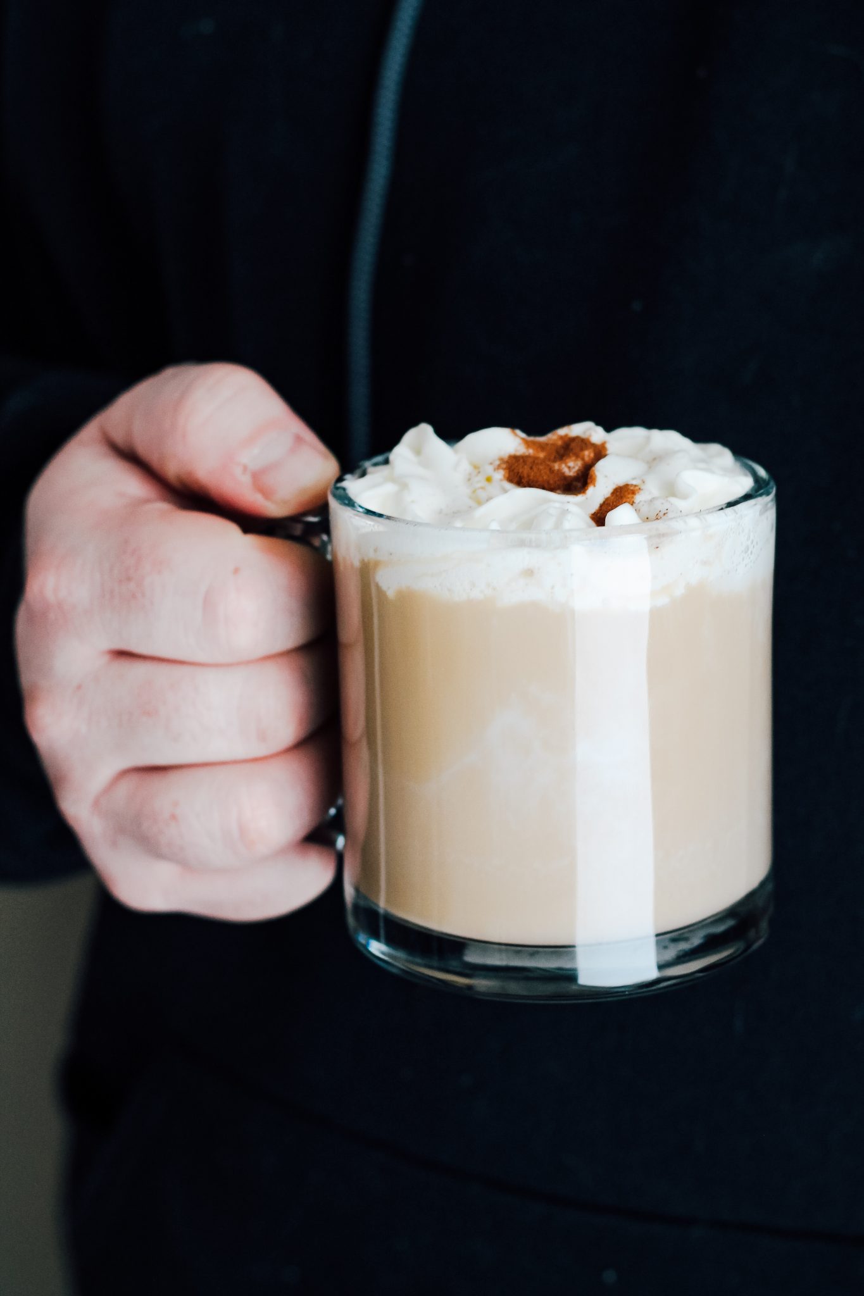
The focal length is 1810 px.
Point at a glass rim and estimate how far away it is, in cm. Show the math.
Pixel: (584, 535)
Endpoints: (331, 500), (775, 493)
Apparent size = √((775 − 331)² + (500 − 493)²) = 444 px
Actual size ≈ 8.2 cm
Depth = focal length × actual size ÷ apparent size = 1810 × 8.2 ÷ 444 = 33.4 cm
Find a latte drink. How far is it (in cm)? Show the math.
Pixel: (557, 708)
Endpoints: (557, 432), (557, 995)
Apparent size = 995 − 432 = 563 px
Actual size ≈ 10.4 cm
Depth = focal length × actual size ÷ apparent size = 1810 × 10.4 ÷ 563 = 33.4 cm
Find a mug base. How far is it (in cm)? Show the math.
Pixel: (561, 959)
Endpoints: (363, 952), (763, 940)
Apparent size = √((763 − 363)² + (952 − 940)²) = 400 px
Actual size ≈ 7.6 cm
Depth = focal length × actual size ÷ apparent size = 1810 × 7.6 ÷ 400 = 34.4 cm
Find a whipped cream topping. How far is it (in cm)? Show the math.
Pixel: (575, 493)
Endpoints: (346, 485), (750, 477)
Apparent size = √((750 − 346)² + (485 − 477)²) = 404 px
Actual size ≈ 7.6 cm
Depth = focal length × actual size ÷ apparent size = 1810 × 7.6 ÷ 404 = 34.0 cm
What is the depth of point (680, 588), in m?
0.324
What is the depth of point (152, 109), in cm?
46.8
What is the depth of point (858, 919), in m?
0.411
